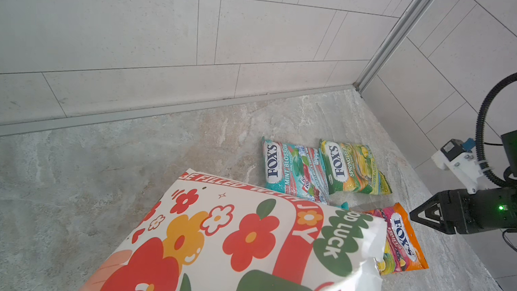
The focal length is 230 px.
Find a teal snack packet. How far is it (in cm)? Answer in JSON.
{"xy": [293, 162], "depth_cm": 51.0}
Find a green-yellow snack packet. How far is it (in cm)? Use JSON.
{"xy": [350, 162], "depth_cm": 56.1}
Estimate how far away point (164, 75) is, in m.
0.435
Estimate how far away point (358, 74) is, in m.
0.744
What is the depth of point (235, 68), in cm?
50.0
